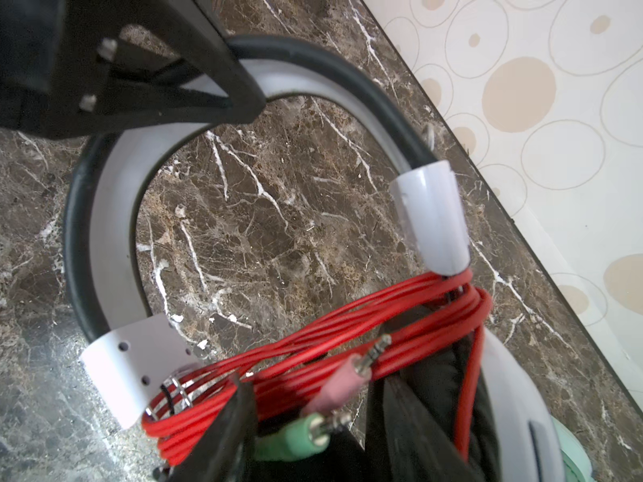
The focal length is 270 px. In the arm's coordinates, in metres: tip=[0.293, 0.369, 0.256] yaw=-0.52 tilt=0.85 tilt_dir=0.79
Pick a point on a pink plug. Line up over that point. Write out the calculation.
Pink plug: pixel (351, 375)
Where the gripper would land: (319, 391)
Error right in the image ~ 0.006 m
Error up in the image ~ 0.006 m
Image right, in the arm's axes = (cos(yaw), sin(yaw)) = (cos(-0.52), sin(-0.52)) = (0.868, -0.497)
Image up, in the arm's axes = (-sin(yaw), cos(yaw)) = (0.497, 0.868)
Move = error right * image right + error up * image up = 0.006 * (0.868, -0.497) + 0.006 * (0.497, 0.868) = (0.008, 0.002) m
Target = tip + move = (0.293, 0.369) + (0.008, 0.002) = (0.301, 0.371) m
Length of the move = sqrt(0.008**2 + 0.002**2) = 0.008 m
Already lined up (within 0.02 m)? 0.008 < 0.02, so yes
